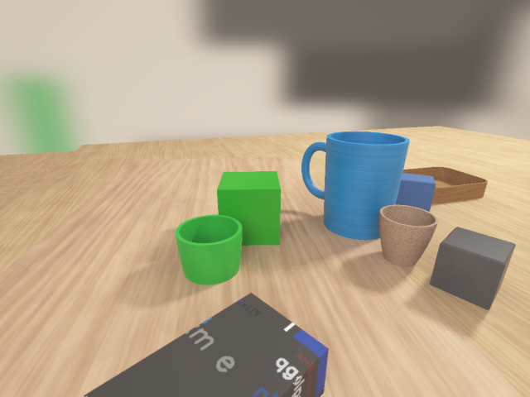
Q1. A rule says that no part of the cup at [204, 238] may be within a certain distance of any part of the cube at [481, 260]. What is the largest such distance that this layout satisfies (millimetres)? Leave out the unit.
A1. 149

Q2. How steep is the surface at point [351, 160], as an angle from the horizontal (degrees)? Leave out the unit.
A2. 88

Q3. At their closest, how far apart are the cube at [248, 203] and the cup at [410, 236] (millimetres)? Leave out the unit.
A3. 87

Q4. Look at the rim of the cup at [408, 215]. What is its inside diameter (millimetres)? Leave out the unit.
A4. 41

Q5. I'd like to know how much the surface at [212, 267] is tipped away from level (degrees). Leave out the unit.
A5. 85

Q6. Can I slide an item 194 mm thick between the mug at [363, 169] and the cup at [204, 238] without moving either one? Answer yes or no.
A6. No

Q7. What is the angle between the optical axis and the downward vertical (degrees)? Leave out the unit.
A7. 68

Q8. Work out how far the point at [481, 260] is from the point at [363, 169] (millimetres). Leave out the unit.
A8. 112

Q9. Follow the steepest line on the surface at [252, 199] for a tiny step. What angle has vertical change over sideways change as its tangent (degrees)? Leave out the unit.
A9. 90

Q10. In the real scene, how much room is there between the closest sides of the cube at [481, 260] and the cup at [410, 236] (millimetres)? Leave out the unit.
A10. 10

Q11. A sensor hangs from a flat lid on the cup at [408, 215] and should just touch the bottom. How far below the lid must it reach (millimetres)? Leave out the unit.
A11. 39

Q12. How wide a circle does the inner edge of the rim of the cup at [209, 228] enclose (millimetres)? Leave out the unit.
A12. 47

